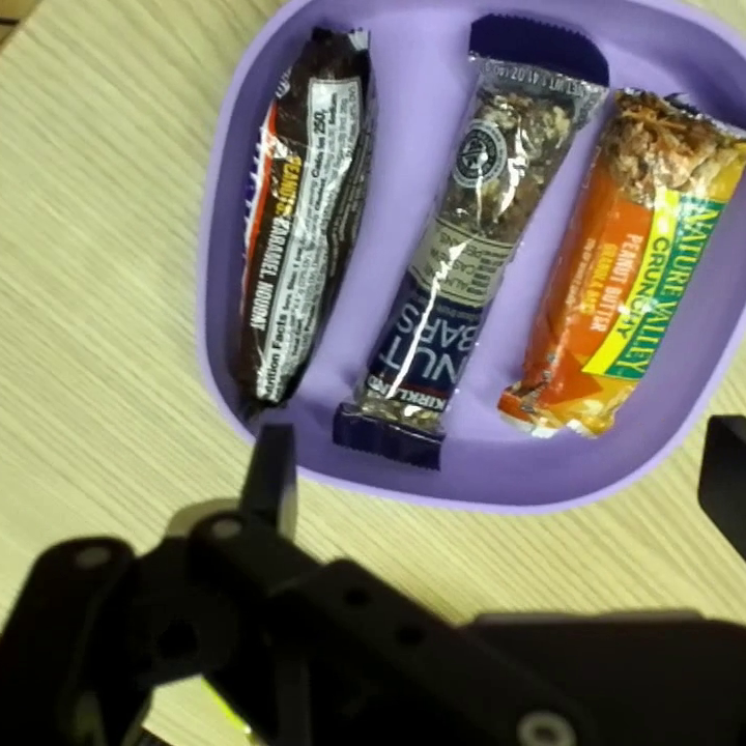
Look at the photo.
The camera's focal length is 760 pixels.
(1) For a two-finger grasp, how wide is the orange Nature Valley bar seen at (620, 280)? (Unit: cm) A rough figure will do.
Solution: About 4 cm
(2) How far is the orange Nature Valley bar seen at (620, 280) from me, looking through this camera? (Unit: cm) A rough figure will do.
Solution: About 25 cm
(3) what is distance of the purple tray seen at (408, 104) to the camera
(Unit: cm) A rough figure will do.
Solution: About 25 cm
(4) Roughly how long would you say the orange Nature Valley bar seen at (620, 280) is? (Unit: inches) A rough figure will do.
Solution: About 5 in
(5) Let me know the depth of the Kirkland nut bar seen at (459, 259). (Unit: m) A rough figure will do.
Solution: About 0.25 m
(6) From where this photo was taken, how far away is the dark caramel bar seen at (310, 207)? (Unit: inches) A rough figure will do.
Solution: About 10 in
